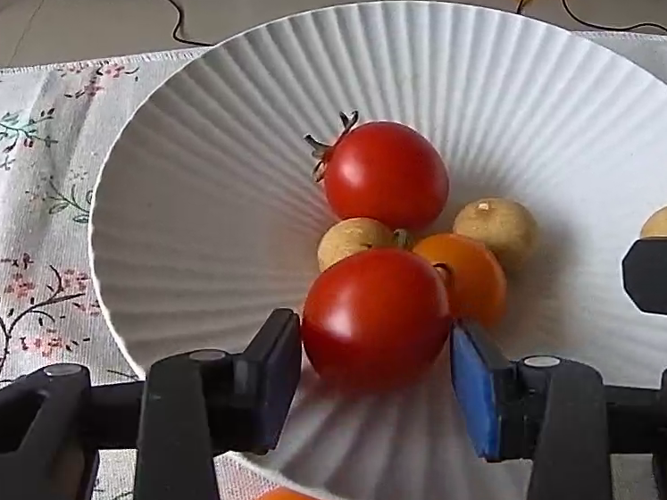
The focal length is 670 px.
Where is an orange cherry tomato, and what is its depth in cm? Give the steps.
Pixel: (465, 275)
Edge pixels: (441, 232), (497, 325)
Size in pixels = √((497 − 441)² + (325 − 232)²) = 109 px
Real size ≈ 3.2 cm
Depth = focal length × real size / size in pixels = 670 × 3.2 / 109 = 19.7 cm
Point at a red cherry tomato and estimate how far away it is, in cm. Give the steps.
Pixel: (385, 174)
Edge pixels: (313, 158), (449, 186)
Size in pixels = √((449 − 313)² + (186 − 158)²) = 139 px
Real size ≈ 4.6 cm
Depth = focal length × real size / size in pixels = 670 × 4.6 / 139 = 22.2 cm
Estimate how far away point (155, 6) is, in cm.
102.8
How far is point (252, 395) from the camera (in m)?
0.103
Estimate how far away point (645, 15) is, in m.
1.124
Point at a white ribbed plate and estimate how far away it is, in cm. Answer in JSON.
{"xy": [572, 101], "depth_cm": 25.3}
